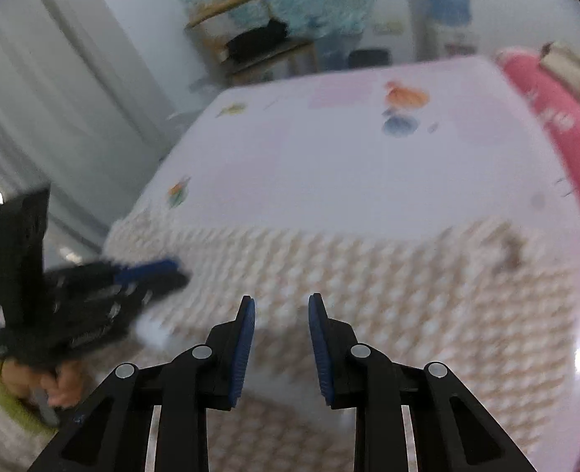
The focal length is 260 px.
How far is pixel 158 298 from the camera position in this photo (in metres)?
0.188

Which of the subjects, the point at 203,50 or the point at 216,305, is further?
the point at 203,50

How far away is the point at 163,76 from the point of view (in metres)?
1.088

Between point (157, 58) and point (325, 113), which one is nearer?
point (325, 113)

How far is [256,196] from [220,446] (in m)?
0.225

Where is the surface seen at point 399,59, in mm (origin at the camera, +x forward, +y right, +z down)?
(1169, 670, -1072)

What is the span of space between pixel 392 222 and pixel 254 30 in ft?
3.522

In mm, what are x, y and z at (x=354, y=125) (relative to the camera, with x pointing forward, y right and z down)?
(282, 79, -134)

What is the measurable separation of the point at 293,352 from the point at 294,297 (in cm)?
3.2

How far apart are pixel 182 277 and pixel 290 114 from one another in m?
0.270

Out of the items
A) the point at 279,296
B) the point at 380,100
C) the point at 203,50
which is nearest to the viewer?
the point at 279,296

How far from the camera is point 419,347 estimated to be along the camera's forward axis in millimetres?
104

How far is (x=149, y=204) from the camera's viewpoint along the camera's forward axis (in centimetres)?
33.1

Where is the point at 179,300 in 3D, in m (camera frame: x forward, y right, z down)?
(0.181, -0.086, 0.050)

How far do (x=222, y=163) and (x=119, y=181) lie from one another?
3.760ft

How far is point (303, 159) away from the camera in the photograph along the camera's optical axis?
273mm

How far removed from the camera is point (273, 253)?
171 mm

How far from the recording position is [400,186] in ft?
0.684

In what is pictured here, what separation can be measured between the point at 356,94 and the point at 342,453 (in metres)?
0.402

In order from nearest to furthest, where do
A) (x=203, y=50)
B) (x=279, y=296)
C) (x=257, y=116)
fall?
(x=279, y=296)
(x=257, y=116)
(x=203, y=50)

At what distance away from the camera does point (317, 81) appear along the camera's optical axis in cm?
38.0

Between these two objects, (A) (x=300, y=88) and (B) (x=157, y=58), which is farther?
(B) (x=157, y=58)

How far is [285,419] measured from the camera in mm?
112
